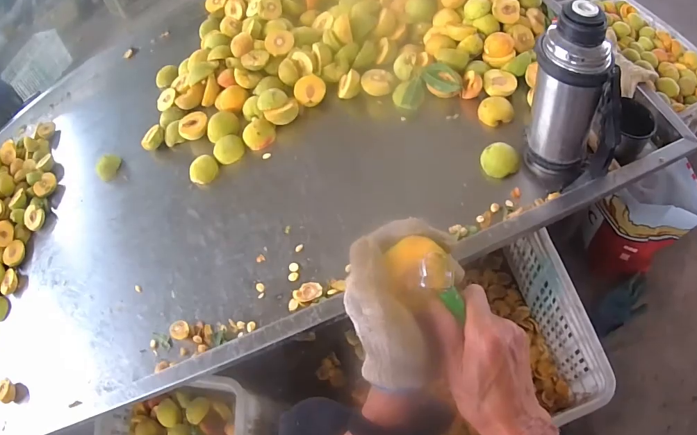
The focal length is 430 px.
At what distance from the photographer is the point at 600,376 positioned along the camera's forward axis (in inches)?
22.61

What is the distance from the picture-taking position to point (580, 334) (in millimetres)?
623

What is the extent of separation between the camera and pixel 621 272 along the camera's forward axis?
89.6 centimetres

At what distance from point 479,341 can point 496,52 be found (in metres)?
0.624

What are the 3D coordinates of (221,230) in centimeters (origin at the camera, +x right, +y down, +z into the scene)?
(-22.1, 2.0, 71.5)

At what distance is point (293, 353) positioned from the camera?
931 mm

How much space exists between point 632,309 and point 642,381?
0.609 ft

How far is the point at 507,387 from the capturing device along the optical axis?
0.307m

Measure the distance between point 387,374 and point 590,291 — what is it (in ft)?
2.543

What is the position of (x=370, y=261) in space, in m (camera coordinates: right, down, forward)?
(0.017, 0.034, 0.331)

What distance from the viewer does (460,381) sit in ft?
1.063

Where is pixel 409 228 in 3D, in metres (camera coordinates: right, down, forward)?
(0.049, 0.009, 0.344)

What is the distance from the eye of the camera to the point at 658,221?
0.737 m

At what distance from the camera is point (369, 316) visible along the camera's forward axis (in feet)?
1.070

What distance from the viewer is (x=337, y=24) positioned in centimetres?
84.3
